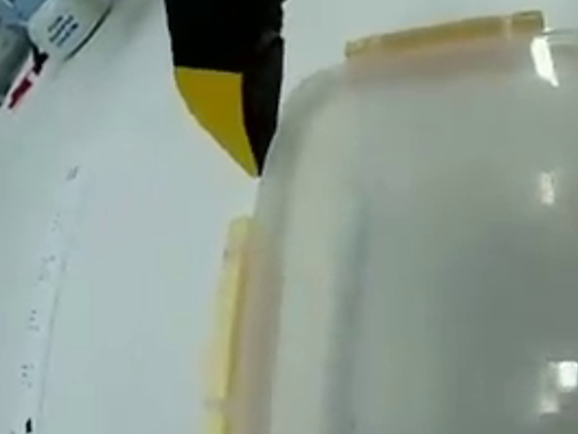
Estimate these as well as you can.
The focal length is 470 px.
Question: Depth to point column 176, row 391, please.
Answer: Close to 21.5 cm.

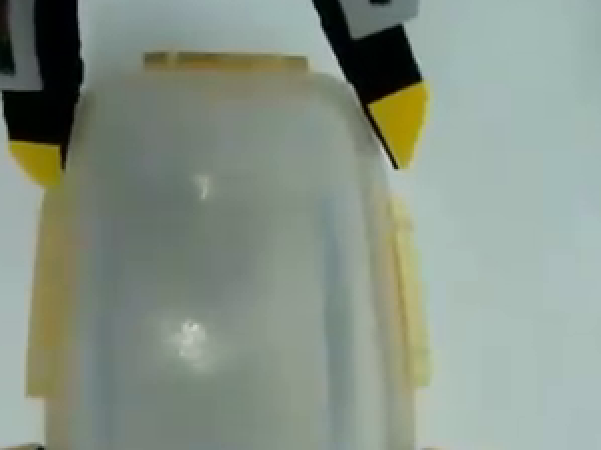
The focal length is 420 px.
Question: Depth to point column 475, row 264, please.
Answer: Close to 22.4 cm.

